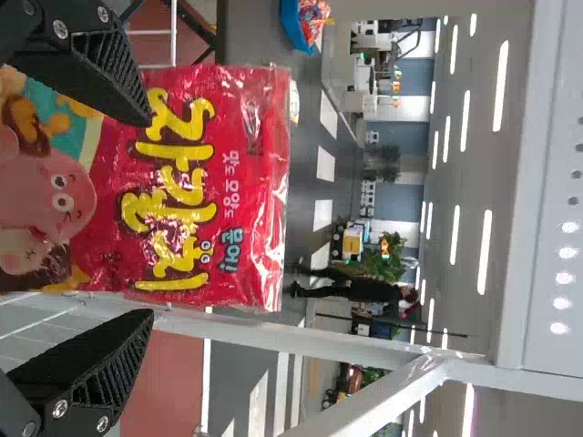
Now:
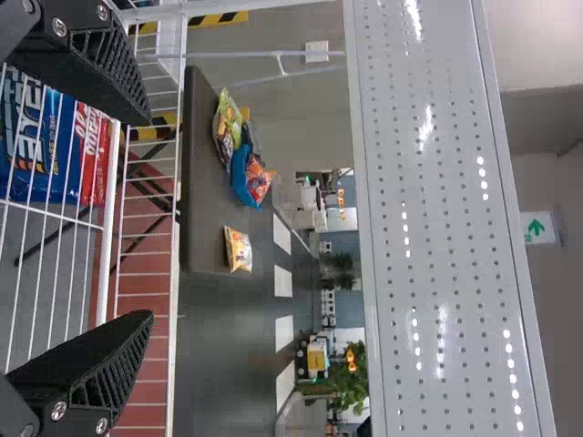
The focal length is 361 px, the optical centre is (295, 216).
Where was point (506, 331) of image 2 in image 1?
out of view
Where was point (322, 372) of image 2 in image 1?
[355, 256]
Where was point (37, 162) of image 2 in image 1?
out of view
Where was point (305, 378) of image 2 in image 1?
[338, 259]
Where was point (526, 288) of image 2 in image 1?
out of view
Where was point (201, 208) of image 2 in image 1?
[242, 28]
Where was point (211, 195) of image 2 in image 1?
[255, 16]
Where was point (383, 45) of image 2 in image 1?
out of view
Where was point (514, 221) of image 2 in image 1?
out of view
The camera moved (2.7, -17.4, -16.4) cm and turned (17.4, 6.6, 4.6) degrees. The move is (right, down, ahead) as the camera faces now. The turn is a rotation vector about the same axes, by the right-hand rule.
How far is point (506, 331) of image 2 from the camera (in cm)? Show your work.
Same point in image 1: out of view, so can't triangulate
Estimated depth ~ 39.5 cm
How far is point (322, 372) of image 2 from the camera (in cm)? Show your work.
Same point in image 1: (355, 256)
Lens distortion: small
Without the rotation = (355, 256) rotated by (-17.4, -6.6, -4.6) degrees = (324, 369)
Disparity in y = 369 - 372 = -3 px, too small to triangulate
Estimated depth ~ 771.7 cm
